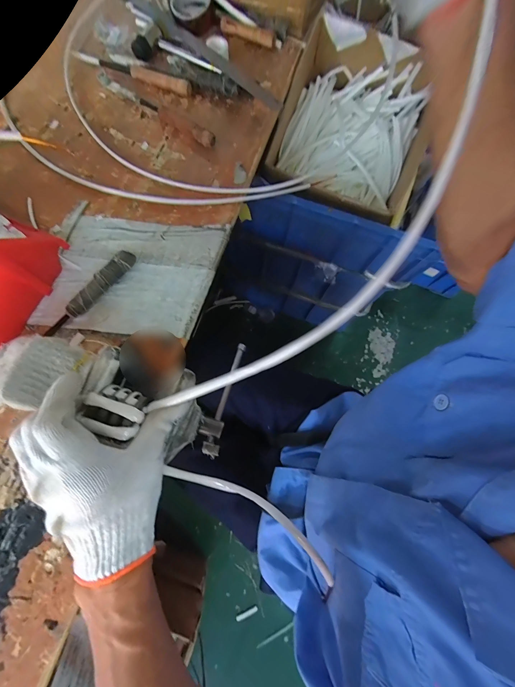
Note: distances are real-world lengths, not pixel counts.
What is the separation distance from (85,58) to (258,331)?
1.010 meters

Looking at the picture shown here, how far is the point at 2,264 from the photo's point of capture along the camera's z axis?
13.68 inches

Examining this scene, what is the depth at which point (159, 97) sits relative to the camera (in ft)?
1.915

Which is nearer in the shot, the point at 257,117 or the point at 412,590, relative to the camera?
the point at 412,590

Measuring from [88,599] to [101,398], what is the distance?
6.06 inches

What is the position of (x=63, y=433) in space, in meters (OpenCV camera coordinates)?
(-0.144, 0.066, 0.203)

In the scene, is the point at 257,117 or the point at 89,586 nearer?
the point at 89,586

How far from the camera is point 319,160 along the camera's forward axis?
2.637 ft

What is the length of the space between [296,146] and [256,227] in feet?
0.744

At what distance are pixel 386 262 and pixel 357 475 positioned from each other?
60.2 centimetres

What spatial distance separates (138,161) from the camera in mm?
528

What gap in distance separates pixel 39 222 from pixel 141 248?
19.1 centimetres

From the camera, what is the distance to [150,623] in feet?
0.696

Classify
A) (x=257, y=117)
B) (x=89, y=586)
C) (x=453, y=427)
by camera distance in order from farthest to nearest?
(x=257, y=117) → (x=453, y=427) → (x=89, y=586)

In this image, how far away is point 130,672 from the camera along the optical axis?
0.644ft

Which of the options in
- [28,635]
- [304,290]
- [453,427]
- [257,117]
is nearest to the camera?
[453,427]

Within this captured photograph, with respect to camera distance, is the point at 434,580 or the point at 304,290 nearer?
the point at 434,580

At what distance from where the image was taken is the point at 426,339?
1.375m

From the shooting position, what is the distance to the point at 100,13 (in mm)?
626

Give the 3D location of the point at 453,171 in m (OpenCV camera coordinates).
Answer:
(0.186, -0.164, 0.260)

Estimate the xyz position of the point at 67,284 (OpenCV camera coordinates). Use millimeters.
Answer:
(-306, -96, 441)

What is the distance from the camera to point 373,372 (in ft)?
4.262

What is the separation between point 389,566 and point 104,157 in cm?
72.5
